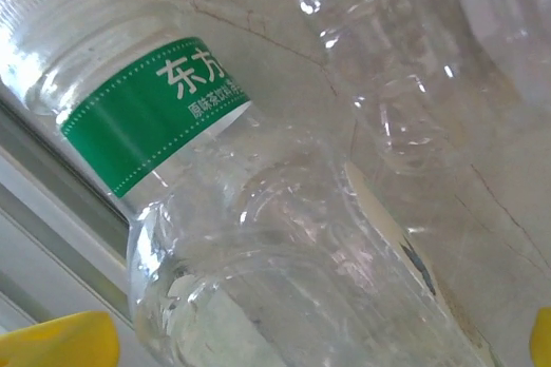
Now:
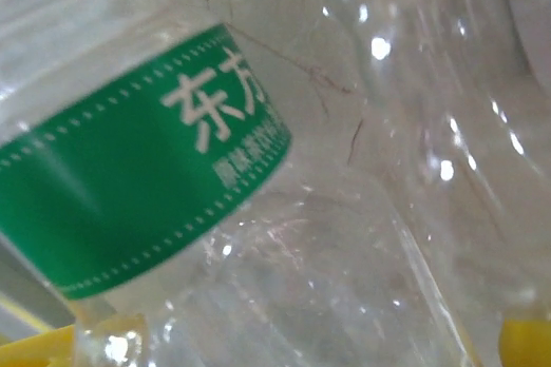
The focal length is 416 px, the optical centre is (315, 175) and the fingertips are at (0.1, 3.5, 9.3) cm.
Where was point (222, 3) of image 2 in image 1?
[258, 22]
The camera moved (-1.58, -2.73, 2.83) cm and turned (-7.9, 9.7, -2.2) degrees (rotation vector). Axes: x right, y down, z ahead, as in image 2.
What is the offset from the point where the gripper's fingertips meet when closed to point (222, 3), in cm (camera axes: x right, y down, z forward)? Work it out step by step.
Match in image 1: (258, 22)
Lens distortion: small
Corrected for the turn = (258, 22) rotated by (7.9, -9.7, 2.2) degrees = (185, -59)
Disparity in y = -59 - 3 = -62 px
Pixels from centre = -59 - 175 = -234 px
Depth = (focal length × move down - pixels from centre × move ahead) / disparity = (416 × (-2.73) - (-234) × 2.83) / (-62) = (-1135.68 - (-662.22)) / (-62) = -473.46 / (-62) = 7.6 cm
Right of the camera = (x - centre x) × depth / focal length = (222 - 315) × 7.6 / 416 = -1.7 cm
Down from the camera = (y - centre y) × depth / focal length = (3 - 175) × 7.6 / 416 = -3.1 cm
From the fingertips = (right, down, depth) - fingertips = (-1.7, -3.1, 7.6) - (0.1, 3.5, 9.3) = (-1.8, -6.6, -1.7) cm
Is that point where the fingertips would close? no
